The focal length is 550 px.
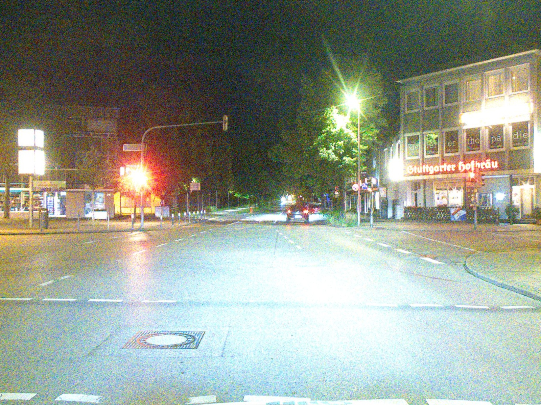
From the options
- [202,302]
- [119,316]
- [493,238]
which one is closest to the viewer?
[119,316]

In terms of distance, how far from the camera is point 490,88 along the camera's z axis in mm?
35746

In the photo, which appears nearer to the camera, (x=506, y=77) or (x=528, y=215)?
(x=506, y=77)

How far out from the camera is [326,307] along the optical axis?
7870 millimetres

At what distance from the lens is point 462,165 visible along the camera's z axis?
36582 mm

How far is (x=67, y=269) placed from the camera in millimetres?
12337

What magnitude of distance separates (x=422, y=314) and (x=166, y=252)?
10.1 metres

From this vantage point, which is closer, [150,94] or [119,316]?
[119,316]

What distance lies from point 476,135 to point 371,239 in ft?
72.4

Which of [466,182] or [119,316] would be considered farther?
[466,182]

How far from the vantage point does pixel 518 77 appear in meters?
34.3

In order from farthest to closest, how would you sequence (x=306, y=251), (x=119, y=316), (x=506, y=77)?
1. (x=506, y=77)
2. (x=306, y=251)
3. (x=119, y=316)

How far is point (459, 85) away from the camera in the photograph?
3710 cm

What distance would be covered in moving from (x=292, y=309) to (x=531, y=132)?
30.4m

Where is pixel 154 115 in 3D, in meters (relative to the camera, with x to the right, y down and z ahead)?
(-12.68, -9.06, 59.89)

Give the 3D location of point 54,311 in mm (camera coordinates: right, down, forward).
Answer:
(-2974, 1428, 7598)

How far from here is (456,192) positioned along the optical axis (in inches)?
1756

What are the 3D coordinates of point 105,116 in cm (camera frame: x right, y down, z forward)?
(-1580, -783, 5255)

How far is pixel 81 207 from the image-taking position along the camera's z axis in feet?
173

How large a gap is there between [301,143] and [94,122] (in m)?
21.5

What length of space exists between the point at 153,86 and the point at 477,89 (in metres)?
36.4

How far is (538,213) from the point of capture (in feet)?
114

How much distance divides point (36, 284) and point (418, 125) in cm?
3397
